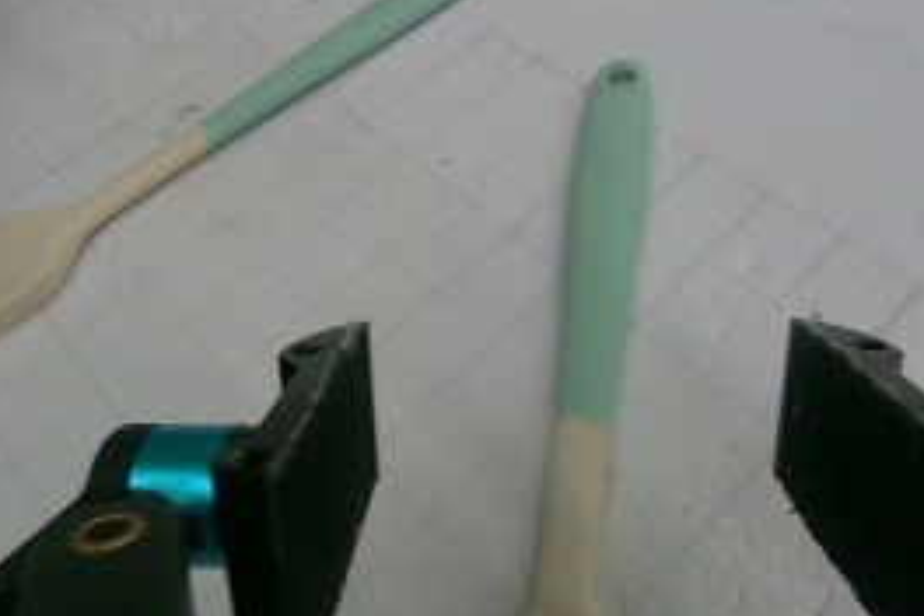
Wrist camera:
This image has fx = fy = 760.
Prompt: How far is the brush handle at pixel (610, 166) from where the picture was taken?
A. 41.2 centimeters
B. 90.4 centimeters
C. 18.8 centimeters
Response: C.

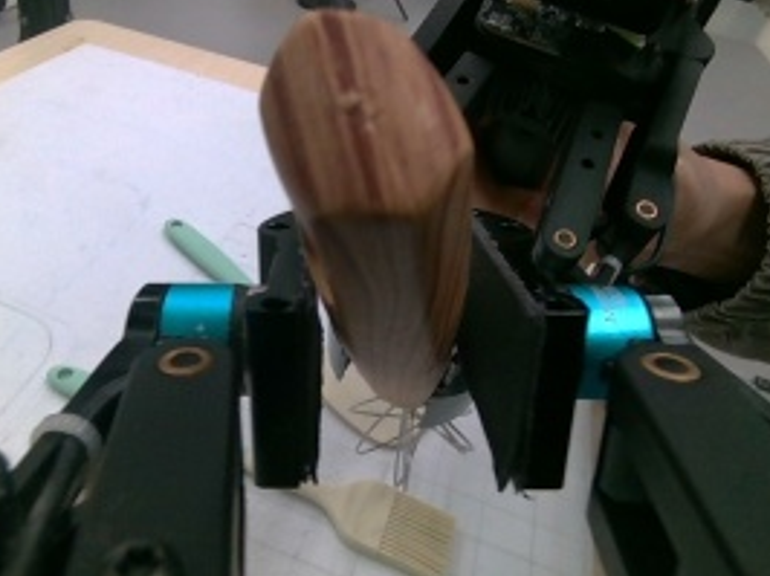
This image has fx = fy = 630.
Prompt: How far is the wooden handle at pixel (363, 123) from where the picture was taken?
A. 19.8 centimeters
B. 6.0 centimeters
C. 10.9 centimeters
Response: B.

